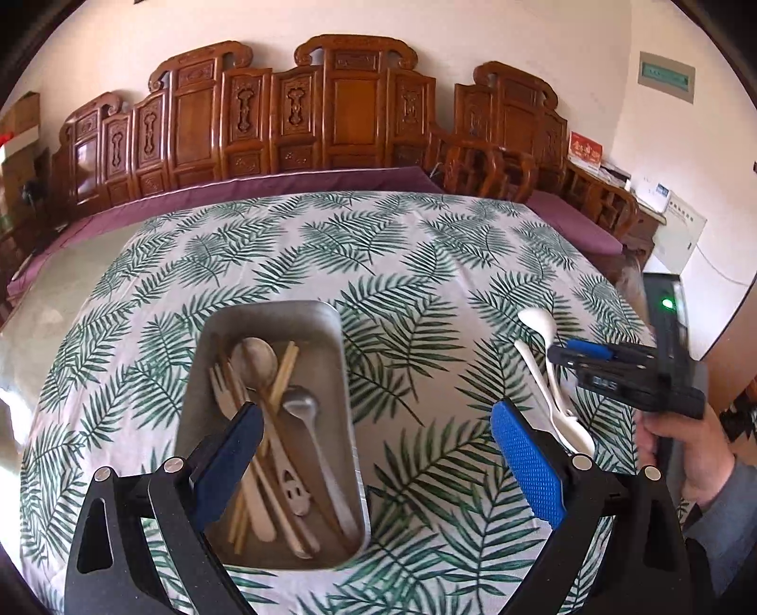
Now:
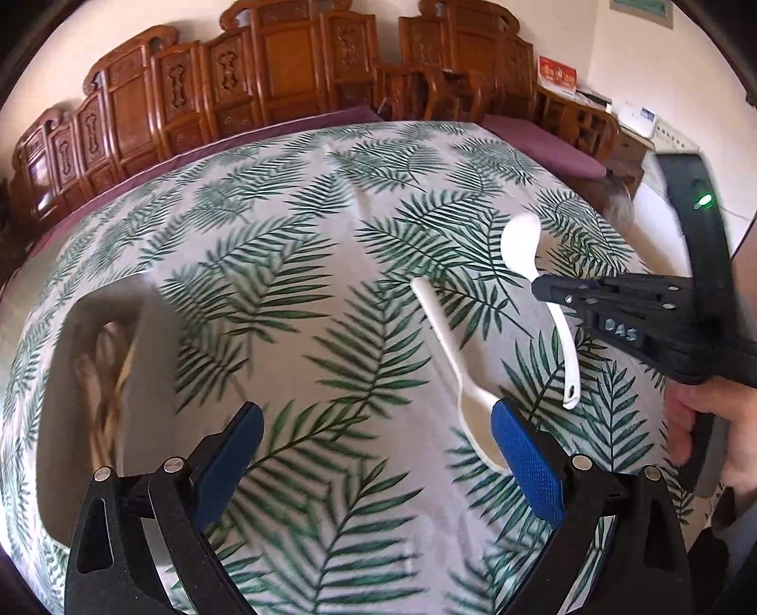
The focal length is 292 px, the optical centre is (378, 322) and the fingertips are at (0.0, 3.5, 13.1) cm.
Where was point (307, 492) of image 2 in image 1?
[471, 480]
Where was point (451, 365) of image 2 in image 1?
[544, 397]
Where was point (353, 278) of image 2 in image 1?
[475, 335]
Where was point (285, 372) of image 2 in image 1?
[444, 398]
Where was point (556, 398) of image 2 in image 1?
[601, 422]
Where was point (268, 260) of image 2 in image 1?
[407, 311]
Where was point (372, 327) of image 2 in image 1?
[495, 371]
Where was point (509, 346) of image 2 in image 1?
[572, 389]
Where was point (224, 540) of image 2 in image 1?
[408, 525]
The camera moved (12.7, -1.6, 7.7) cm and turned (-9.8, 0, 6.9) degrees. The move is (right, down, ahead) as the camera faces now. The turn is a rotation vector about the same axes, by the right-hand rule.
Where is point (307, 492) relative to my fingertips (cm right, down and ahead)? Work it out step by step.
Match in image 1: (471, 480)
Lens distortion: too large to triangulate
Depth by eye ≈ 14.1 cm
Right of the camera ≈ -4.0 cm
Down from the camera ≈ 9.6 cm
From the fingertips = (right, down, depth) − fingertips = (-4.0, 9.6, 14.1) − (0.0, 3.5, 13.1) = (-4.0, 6.1, 1.0) cm
Is that point where the fingertips would close? no
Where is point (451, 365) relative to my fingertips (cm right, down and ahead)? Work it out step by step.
Match in image 1: (544, 397)
Lens distortion: too large to triangulate
Depth by eye ≈ 19.0 cm
Right of the camera ≈ 4.9 cm
Down from the camera ≈ 2.9 cm
From the fingertips = (right, down, depth) − fingertips = (4.9, 2.9, 19.0) − (0.0, 3.5, 13.1) = (4.9, -0.6, 5.9) cm
Is that point where the fingertips would close? no
